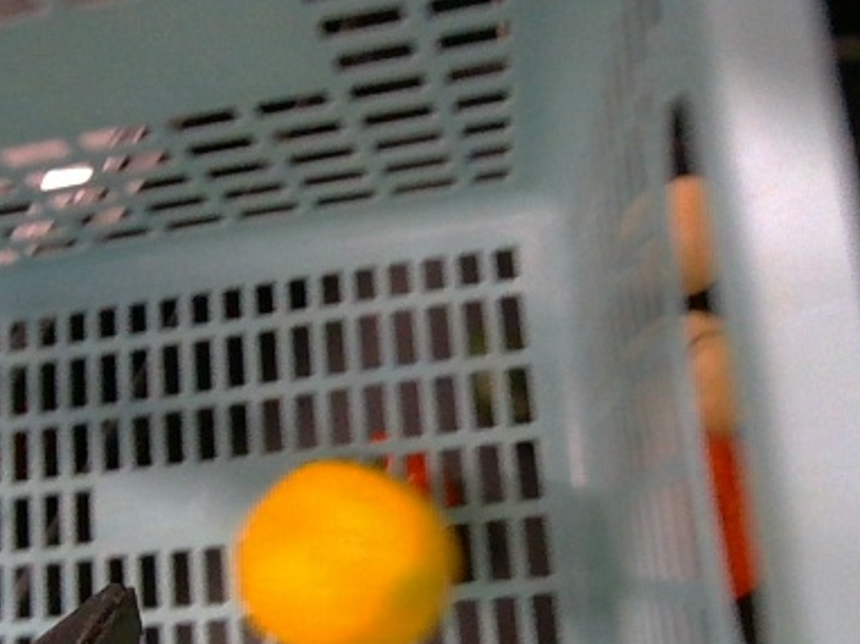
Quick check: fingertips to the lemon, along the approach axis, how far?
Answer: about 146 mm
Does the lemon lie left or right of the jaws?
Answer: left
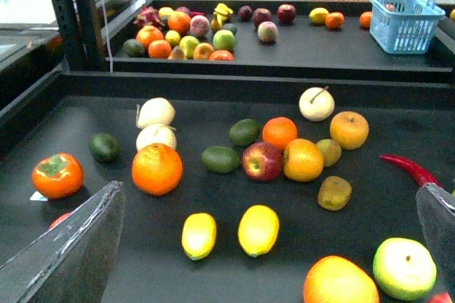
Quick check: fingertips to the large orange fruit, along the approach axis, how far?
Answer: about 202 mm
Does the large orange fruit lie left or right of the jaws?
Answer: right
